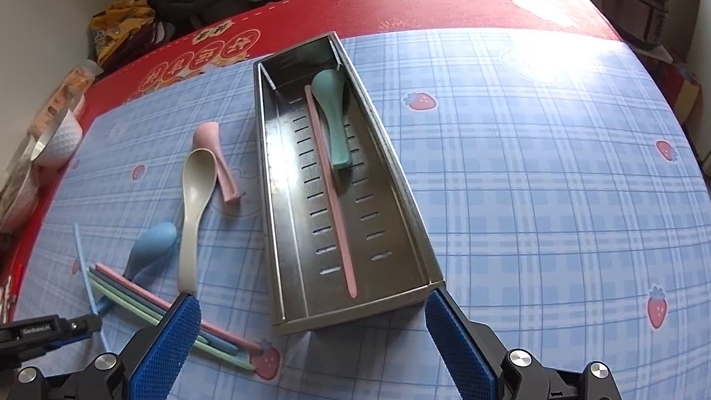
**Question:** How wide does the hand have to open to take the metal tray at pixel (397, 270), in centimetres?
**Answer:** That'd be about 9.4 centimetres.

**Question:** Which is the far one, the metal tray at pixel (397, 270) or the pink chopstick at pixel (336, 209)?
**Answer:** Farther: the pink chopstick

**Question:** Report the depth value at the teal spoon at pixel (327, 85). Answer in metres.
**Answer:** Roughly 0.283 metres.

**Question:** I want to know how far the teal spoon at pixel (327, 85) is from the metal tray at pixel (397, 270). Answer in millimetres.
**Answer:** I'd say 187 millimetres.

